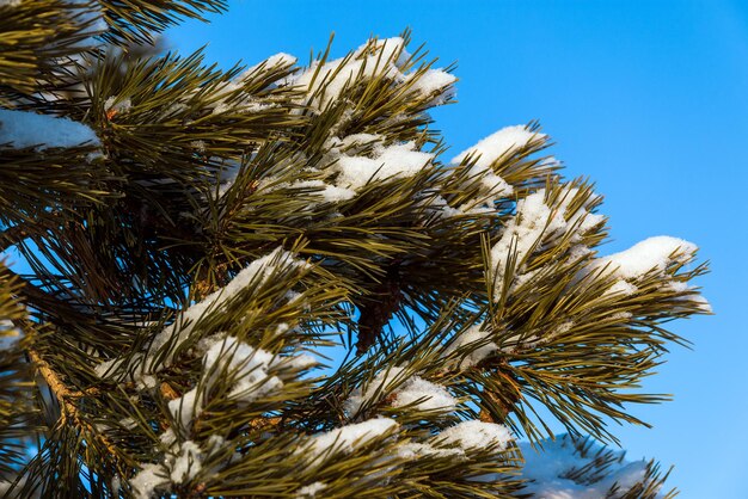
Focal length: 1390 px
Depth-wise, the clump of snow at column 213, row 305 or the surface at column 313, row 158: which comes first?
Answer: the clump of snow at column 213, row 305
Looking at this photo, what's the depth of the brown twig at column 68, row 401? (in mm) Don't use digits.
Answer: seven hundred sixty-two millimetres
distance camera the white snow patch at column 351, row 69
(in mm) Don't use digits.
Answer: nine hundred thirteen millimetres
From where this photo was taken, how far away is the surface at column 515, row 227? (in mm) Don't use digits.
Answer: eight hundred seventy-seven millimetres
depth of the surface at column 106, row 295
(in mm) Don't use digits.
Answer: eight hundred ninety-seven millimetres
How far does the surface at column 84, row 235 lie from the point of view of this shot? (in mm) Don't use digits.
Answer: nine hundred millimetres
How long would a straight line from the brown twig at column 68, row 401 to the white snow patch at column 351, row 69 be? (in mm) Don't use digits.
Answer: two hundred ninety-five millimetres
